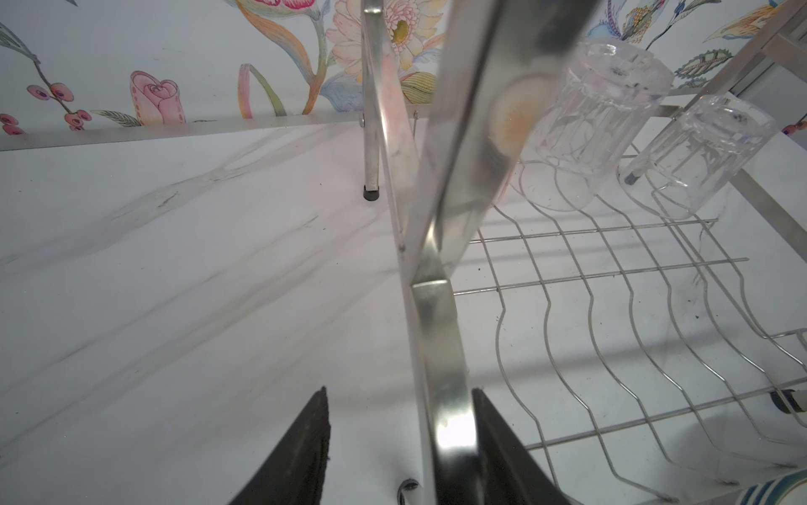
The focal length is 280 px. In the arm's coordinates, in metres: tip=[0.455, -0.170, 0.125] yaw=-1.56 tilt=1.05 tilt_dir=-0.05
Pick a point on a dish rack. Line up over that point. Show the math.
Dish rack: at (640, 398)
Where the gripper would land: (397, 409)
Gap right in the picture ~ 0.198 m
Gap up in the picture ~ 0.015 m
Picture right, in the arm's axes = (cos(yaw), sin(yaw)) = (cos(-1.56), sin(-1.56)) = (0.011, -1.000)
Picture up, in the arm's axes = (-sin(yaw), cos(yaw)) = (1.000, 0.011)
Move = gap right * picture right + gap up * picture up = 0.198 * (0.011, -1.000) + 0.015 * (1.000, 0.011) = (0.017, -0.198) m
Target = tip + move = (0.455, -0.170) + (0.017, -0.198) = (0.472, -0.368) m
Length of the move = sqrt(0.017**2 + (-0.198)**2) = 0.199 m
Lined up to begin with (within 0.02 m)? 0.199 >= 0.02, so no
